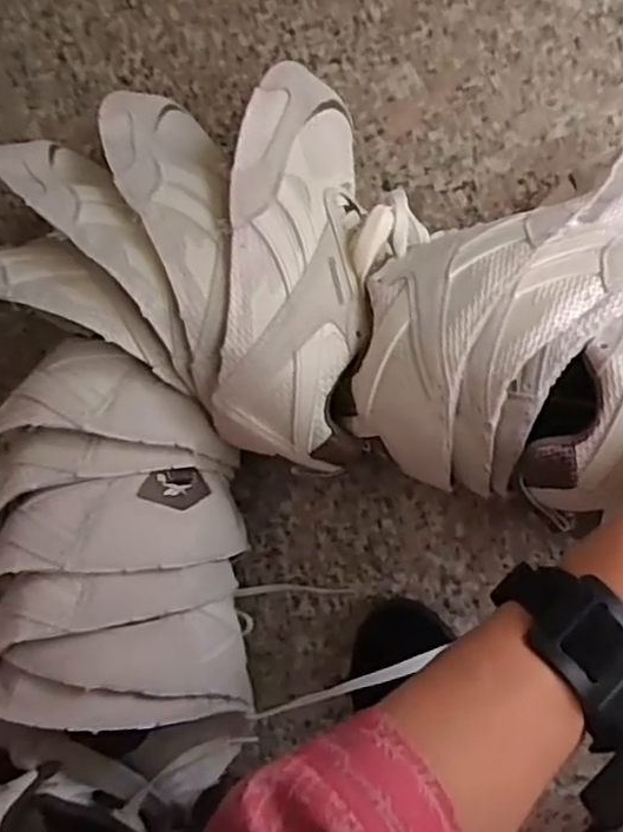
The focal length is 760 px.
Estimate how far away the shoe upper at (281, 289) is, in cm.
43.5
